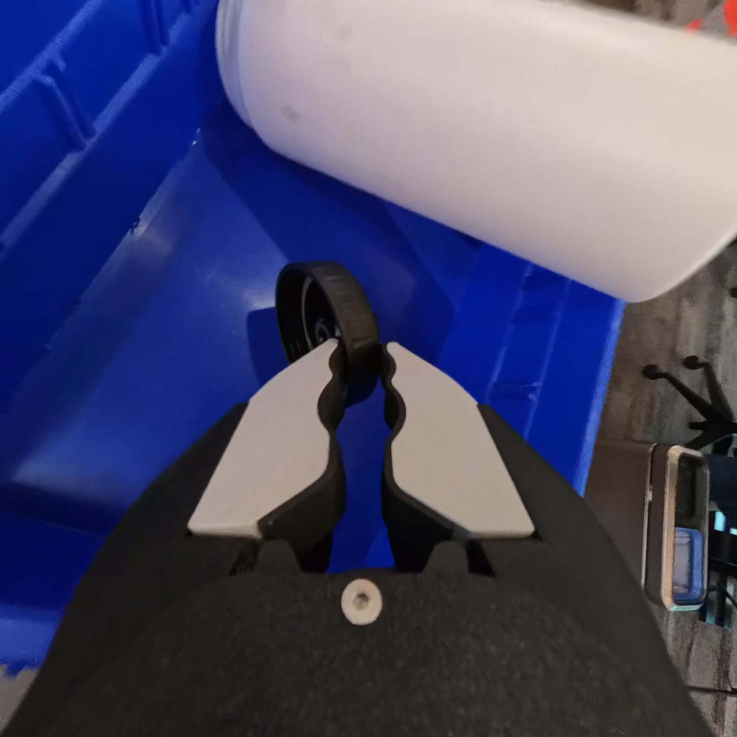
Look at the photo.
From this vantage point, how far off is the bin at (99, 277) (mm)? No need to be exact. 148 millimeters.
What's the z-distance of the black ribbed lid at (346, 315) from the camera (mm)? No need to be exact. 120 millimeters.
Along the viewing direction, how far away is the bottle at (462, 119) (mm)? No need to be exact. 110 millimeters.
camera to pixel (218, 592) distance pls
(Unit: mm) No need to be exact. 49 millimeters.
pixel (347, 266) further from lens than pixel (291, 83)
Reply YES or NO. YES.
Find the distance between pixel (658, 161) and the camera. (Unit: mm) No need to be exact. 93 millimeters.
